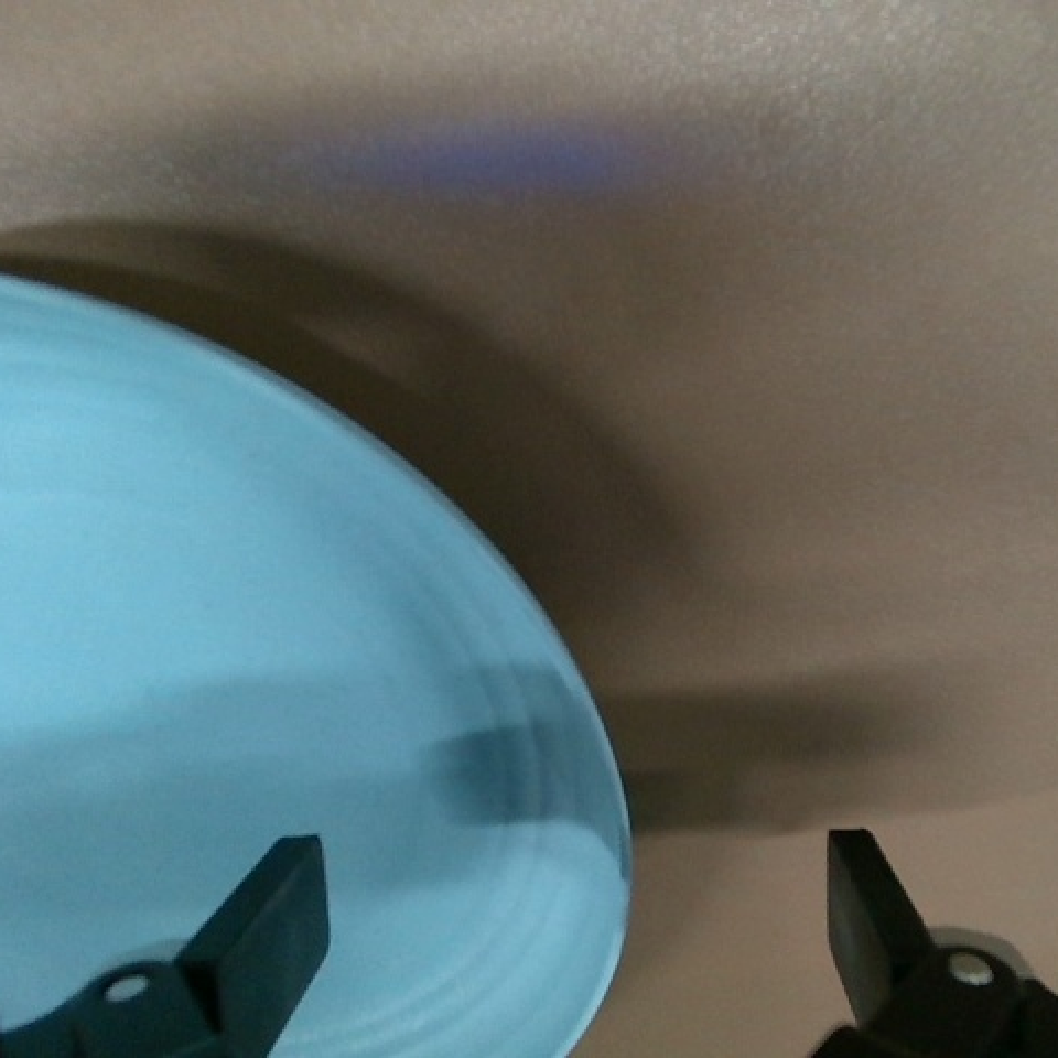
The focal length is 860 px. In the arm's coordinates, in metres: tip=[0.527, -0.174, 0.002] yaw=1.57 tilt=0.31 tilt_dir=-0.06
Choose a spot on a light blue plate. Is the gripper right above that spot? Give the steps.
Light blue plate: at (221, 633)
Going straight down, the gripper lands at: (580, 831)
Offset right in the image ≈ -0.065 m
Offset up in the image ≈ 0.041 m
Image right, in the arm's axes = (cos(yaw), sin(yaw)) = (cos(1.57), sin(1.57)) = (0.001, 1.000)
Image up, in the arm's axes = (-sin(yaw), cos(yaw)) = (-1.000, 0.001)
Move = offset right · image right + offset up · image up = -0.065 · (0.001, 1.000) + 0.041 · (-1.000, 0.001) = (-0.041, -0.065) m
Target = tip + move = (0.527, -0.174) + (-0.041, -0.065) = (0.486, -0.239) m
Distance to move = √((-0.041)² + (-0.065)²) = 0.077 m
Lined up (within 0.02 m)? 0.077 ≥ 0.02, so no
